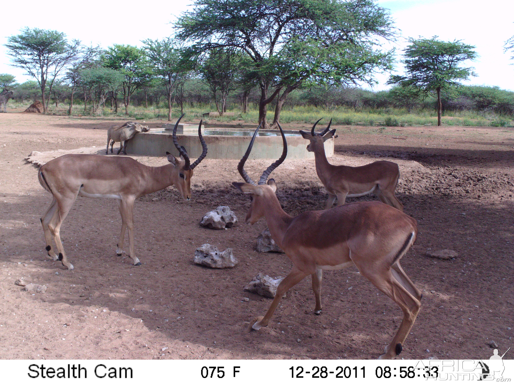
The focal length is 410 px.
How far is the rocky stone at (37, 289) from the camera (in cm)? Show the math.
Opposite edges: (25, 286), (46, 289)
Actual size: about 21.2 cm
Apparent size = sqrt((46 - 25)^2 + (289 - 286)^2) = 21 px
Depth = focal length * actual size / apparent size = 410 * 21.2 / 21 = 413.9 cm
